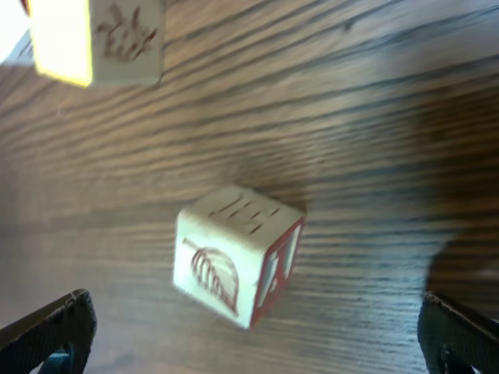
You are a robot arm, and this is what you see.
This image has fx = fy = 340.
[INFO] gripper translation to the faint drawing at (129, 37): 41 mm to the left, 69 mm up, 47 mm forward
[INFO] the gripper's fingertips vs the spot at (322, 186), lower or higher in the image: lower
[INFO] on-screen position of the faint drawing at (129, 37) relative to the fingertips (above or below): above
